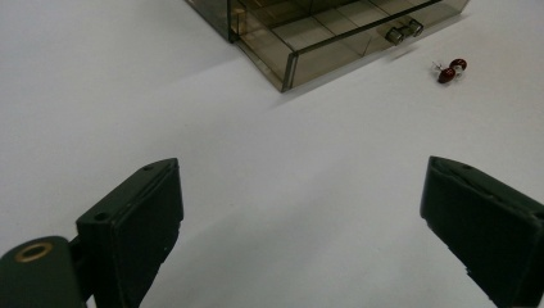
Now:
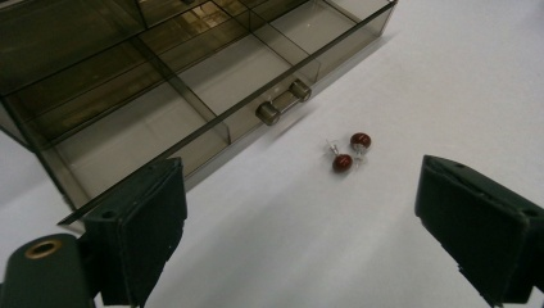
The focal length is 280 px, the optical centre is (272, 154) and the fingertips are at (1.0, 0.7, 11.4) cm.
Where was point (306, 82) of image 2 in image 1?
[420, 23]
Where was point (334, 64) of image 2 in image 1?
[431, 22]
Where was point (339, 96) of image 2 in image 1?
[435, 43]
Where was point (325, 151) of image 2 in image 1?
[431, 70]
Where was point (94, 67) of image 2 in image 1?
out of view
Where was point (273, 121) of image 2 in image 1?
[398, 42]
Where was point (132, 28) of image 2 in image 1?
out of view
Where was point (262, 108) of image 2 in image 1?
[390, 33]
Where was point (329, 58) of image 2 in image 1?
[428, 17]
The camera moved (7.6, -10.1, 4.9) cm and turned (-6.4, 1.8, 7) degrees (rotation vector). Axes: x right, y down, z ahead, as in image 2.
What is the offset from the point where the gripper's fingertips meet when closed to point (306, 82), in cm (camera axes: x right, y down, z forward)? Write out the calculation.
In image 1: (420, 23)
Lens distortion: small
Corrected for the turn = (420, 23) rotated by (6.4, -1.8, -7) degrees = (398, -33)
Shift in y = -33 − 82 = -115 px
Pixels from centre = -33 − 154 = -187 px
Depth = (focal length × move down − pixels from centre × move ahead) / shift = (280 × (-10.1) − (-187) × 4.9) / (-115) = (-2828 − (-916.3)) / (-115) = -1911.7 / (-115) = 16.6 cm
Right of the camera = (x − centre x) × depth / focal length = (306 − 272) × 16.6 / 280 = 2.0 cm
Down from the camera = (y − centre y) × depth / focal length = (82 − 154) × 16.6 / 280 = -4.3 cm
Offset = (right, down, depth) − fingertips = (2.0, -4.3, 16.6) − (1.0, 0.7, 11.4) = (1.0, -5.0, 5.2) cm
Between the fingers? no
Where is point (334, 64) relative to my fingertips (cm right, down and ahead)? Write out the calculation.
In image 1: (431, 22)
Lens distortion: small
Corrected for the turn = (431, 22) rotated by (6.4, -1.8, -7) degrees = (410, -35)
Shift in y = -35 − 64 = -99 px
Pixels from centre = -35 − 154 = -189 px
Depth = (focal length × move down − pixels from centre × move ahead) / shift = (280 × (-10.1) − (-189) × 4.9) / (-99) = (-2828 − (-926.1)) / (-99) = -1901.9 / (-99) = 19.2 cm
Right of the camera = (x − centre x) × depth / focal length = (334 − 272) × 19.2 / 280 = 4.3 cm
Down from the camera = (y − centre y) × depth / focal length = (64 − 154) × 19.2 / 280 = -6.2 cm
Offset = (right, down, depth) − fingertips = (4.3, -6.2, 19.2) − (1.0, 0.7, 11.4) = (3.3, -6.9, 7.8) cm
Between the fingers? no
